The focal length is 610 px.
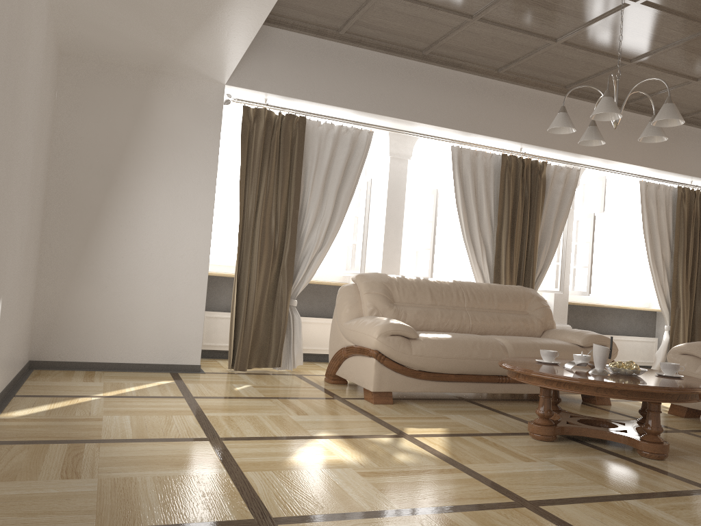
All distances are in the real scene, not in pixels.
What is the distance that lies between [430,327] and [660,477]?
2167mm

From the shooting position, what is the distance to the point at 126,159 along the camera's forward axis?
459cm

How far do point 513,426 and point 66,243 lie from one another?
3353 mm

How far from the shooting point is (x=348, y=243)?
20.1ft

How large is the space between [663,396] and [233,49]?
11.0 ft

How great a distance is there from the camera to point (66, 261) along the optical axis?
4.43 metres

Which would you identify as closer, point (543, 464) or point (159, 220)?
point (543, 464)

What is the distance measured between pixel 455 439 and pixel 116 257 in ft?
9.33

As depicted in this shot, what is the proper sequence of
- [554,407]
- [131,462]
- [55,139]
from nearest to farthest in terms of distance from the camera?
[131,462], [554,407], [55,139]

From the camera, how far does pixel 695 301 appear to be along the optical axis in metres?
6.94

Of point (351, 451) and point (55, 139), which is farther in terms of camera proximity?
point (55, 139)

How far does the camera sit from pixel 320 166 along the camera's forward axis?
534cm

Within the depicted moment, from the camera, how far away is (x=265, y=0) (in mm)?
3354

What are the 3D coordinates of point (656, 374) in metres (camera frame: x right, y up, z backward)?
(1.78, -0.65, -3.53)

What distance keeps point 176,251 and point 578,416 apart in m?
3.10

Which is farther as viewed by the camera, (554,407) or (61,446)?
(554,407)

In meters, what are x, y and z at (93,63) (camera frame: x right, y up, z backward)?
(-1.91, 1.48, -4.51)

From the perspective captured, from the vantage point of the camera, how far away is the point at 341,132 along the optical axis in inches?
214

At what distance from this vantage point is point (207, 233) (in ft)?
15.8

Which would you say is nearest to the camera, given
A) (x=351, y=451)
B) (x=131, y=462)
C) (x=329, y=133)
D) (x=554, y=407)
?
(x=131, y=462)

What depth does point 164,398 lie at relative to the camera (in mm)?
3684

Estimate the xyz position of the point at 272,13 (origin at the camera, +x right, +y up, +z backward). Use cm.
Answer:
(-63, 200, -487)

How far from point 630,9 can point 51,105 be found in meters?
4.14
